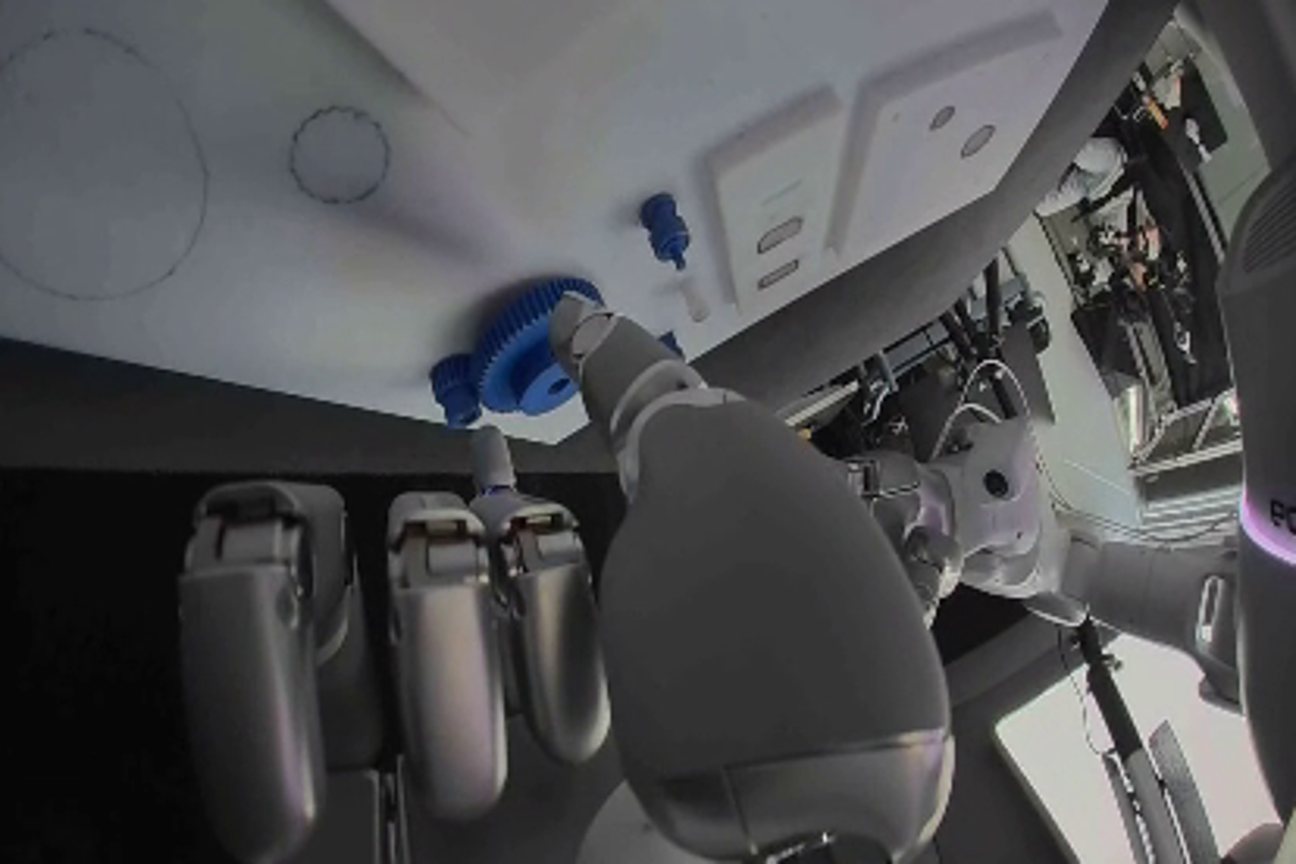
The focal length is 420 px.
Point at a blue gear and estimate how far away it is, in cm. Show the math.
Pixel: (514, 361)
Endpoints: (515, 407), (549, 283)
Size in pixels = √((549 - 515)² + (407 - 283)²) = 129 px
Actual size ≈ 4.6 cm
Distance from the camera = focal length · actual size / size in pixels = 420 · 4.6 / 129 = 15.0 cm
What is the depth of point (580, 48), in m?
0.073
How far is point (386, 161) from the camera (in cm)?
8.0
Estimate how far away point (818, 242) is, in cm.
19.5
